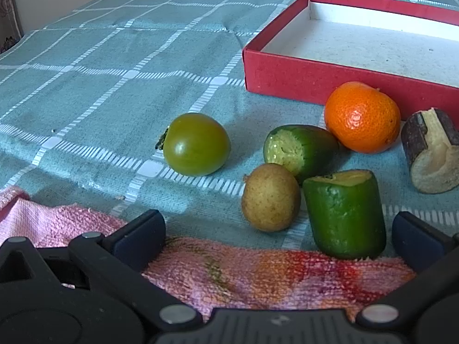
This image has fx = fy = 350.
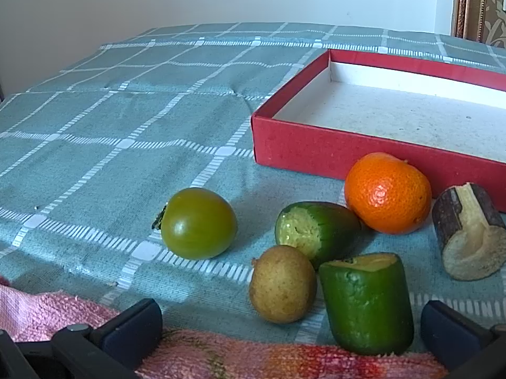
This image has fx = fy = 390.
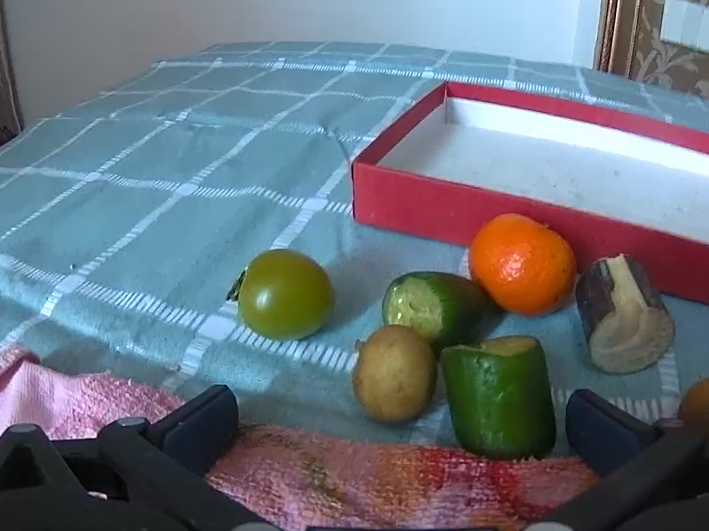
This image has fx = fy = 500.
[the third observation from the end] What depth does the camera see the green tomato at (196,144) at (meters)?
0.169 m.
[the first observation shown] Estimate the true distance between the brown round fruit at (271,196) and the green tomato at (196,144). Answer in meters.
0.051 m.
